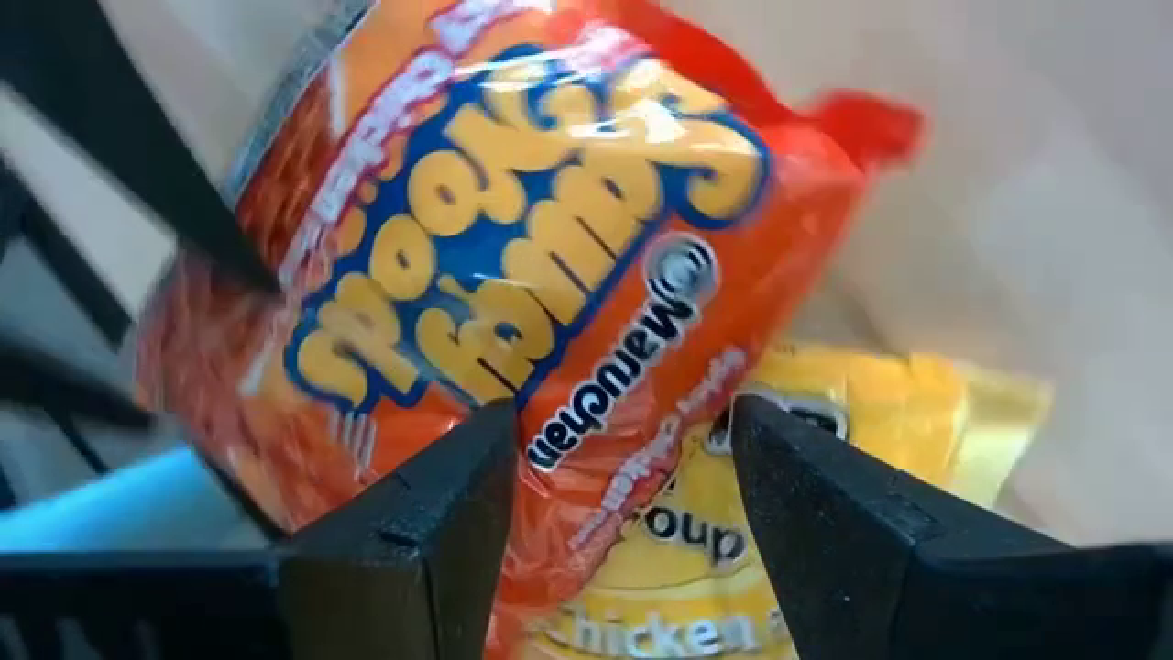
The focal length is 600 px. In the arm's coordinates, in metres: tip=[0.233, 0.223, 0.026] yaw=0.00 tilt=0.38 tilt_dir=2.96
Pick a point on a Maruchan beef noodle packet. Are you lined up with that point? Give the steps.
Maruchan beef noodle packet: pixel (543, 202)
Spot straight below the gripper: (639, 431)
Error right in the image ≈ -0.016 m
Error up in the image ≈ 0.041 m
Image right, in the arm's axes = (cos(yaw), sin(yaw)) = (cos(0.00), sin(0.00)) = (1.000, 0.000)
Image up, in the arm's axes = (-sin(yaw), cos(yaw)) = (0.000, 1.000)
Move = error right * image right + error up * image up = -0.016 * (1.000, 0.000) + 0.041 * (0.000, 1.000) = (-0.016, 0.041) m
Goal = tip + move = (0.233, 0.223) + (-0.016, 0.041) = (0.217, 0.264) m
Distance to move = sqrt((-0.016)^2 + 0.041^2) = 0.044 m
Lined up (within 0.02 m)? 0.044 >= 0.02, so no
